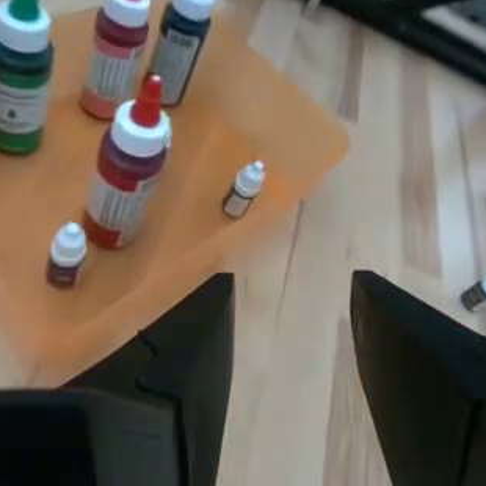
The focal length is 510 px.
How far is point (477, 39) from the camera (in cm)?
73.9
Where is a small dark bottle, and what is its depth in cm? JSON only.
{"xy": [187, 21], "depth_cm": 35.9}
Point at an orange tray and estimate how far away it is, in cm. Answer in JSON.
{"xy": [245, 118], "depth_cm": 42.7}
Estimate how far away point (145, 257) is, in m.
0.325
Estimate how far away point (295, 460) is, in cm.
28.3
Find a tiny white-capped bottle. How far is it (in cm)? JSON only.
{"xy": [245, 187], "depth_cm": 34.9}
